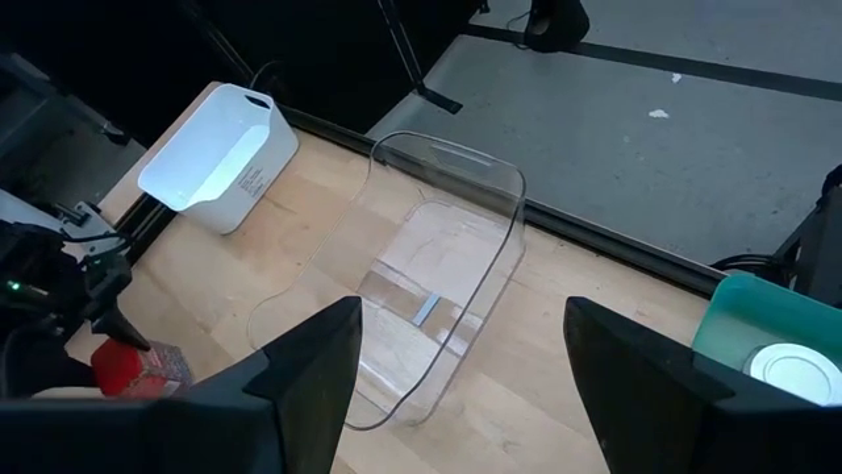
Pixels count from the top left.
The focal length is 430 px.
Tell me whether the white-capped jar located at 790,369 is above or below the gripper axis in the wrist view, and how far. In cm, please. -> down: 10.0 cm
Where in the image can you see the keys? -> This photo doesn't show any keys.
